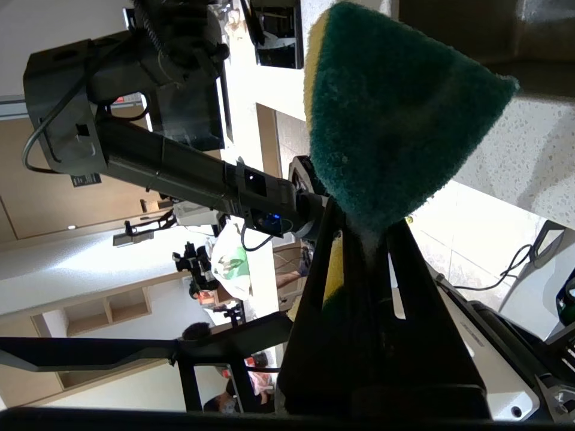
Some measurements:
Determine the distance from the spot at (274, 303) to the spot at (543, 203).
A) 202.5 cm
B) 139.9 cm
B) 139.9 cm
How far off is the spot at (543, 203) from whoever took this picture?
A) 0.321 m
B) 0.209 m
A) 0.321 m
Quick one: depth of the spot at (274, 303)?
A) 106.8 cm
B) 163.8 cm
B) 163.8 cm
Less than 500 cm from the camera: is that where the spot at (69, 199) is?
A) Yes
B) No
A) Yes
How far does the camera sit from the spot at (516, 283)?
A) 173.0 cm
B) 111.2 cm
B) 111.2 cm
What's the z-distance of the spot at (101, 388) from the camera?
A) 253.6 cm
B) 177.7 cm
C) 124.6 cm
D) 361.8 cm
D) 361.8 cm
